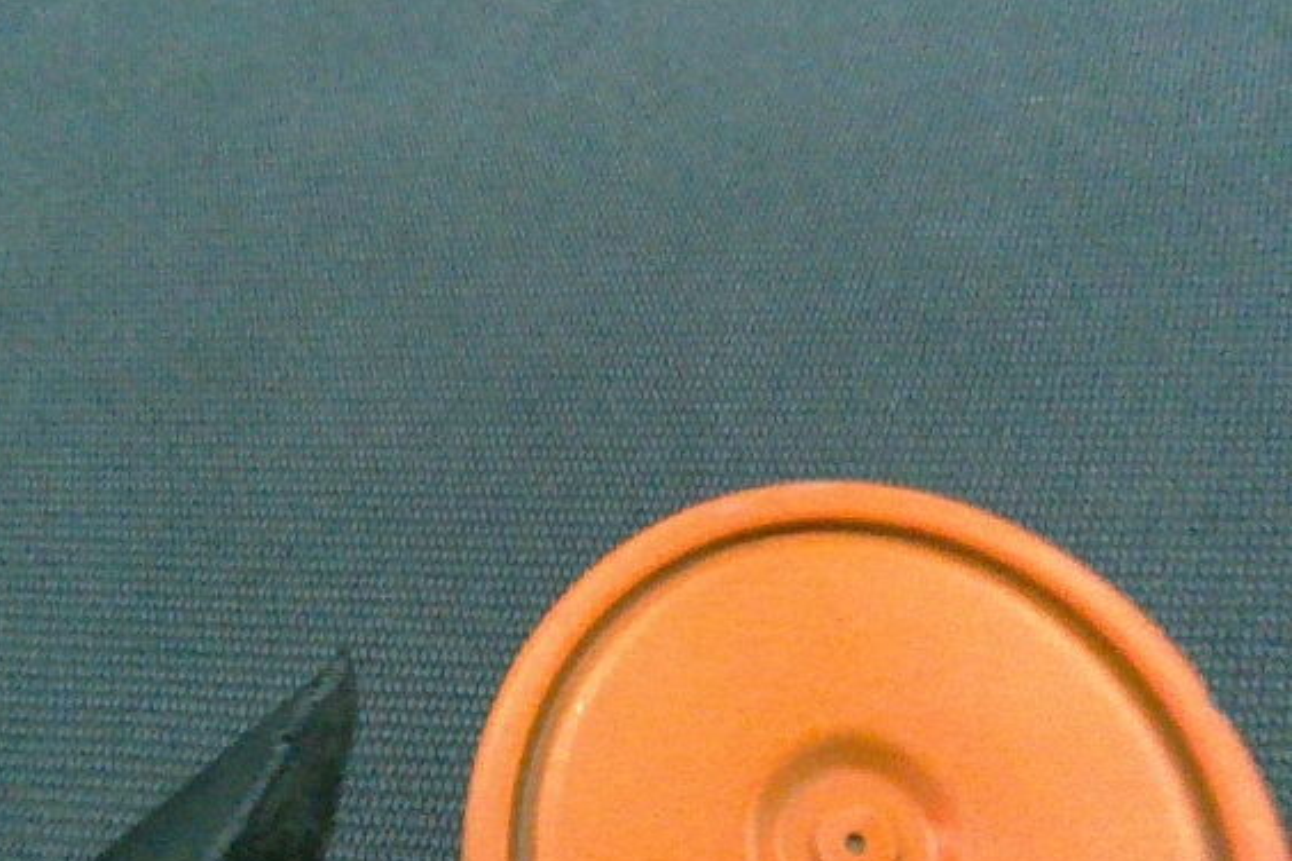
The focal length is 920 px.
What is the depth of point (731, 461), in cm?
14.6
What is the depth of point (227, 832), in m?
0.071
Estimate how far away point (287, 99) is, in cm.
20.5
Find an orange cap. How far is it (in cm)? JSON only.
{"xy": [841, 756], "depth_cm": 6.9}
